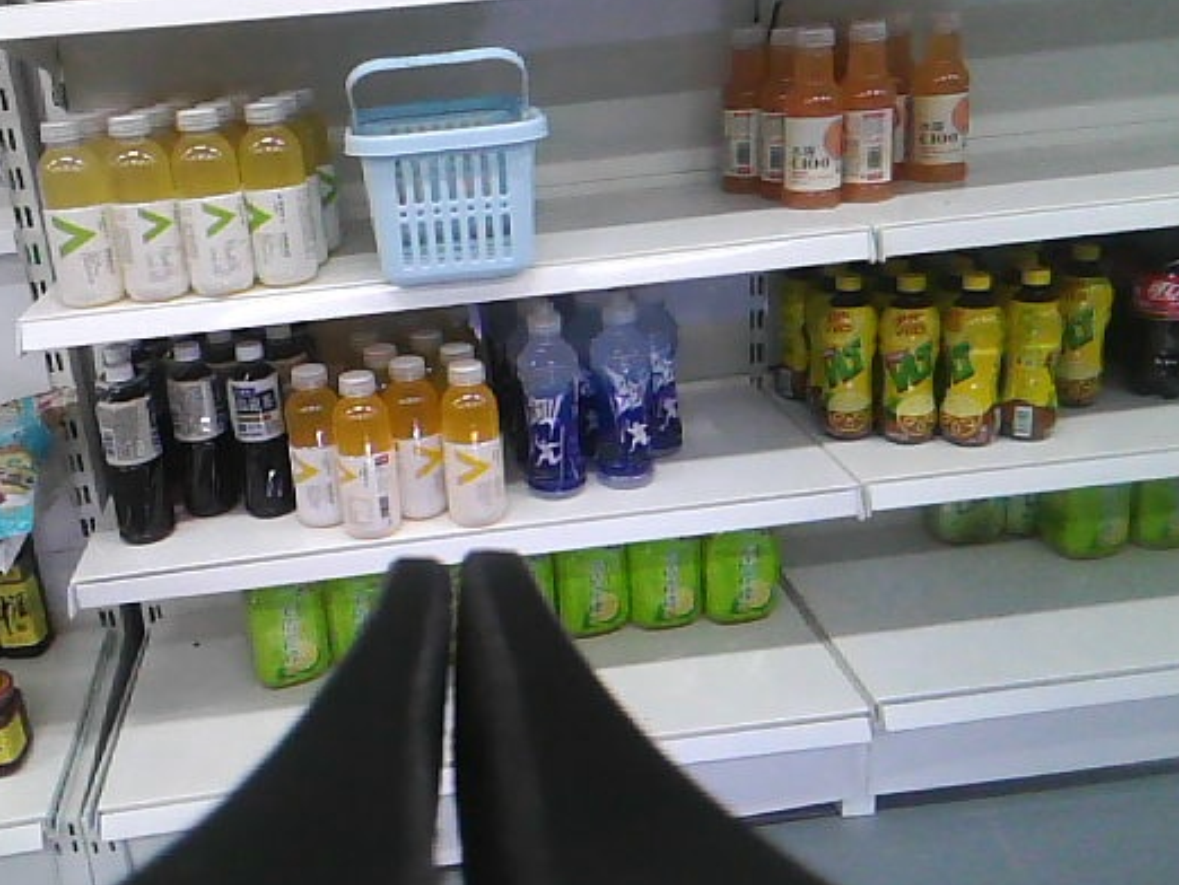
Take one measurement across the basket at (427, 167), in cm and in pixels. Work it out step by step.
Actual size ≈ 16.3 cm
Edge pixels: (364, 173), (533, 158)
Apparent size = √((533 - 364)² + (173 - 158)²) = 170 px
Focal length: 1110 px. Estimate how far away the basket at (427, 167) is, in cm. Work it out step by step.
Distance from the camera = focal length · actual size / apparent size = 1110 · 16.3 / 170 = 106.4 cm
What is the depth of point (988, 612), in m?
1.435
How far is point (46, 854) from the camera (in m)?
1.251
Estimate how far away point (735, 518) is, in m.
1.263
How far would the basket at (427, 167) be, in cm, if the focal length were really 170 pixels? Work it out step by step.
Distance from the camera = focal length · actual size / apparent size = 170 · 16.3 / 170 = 16.3 cm
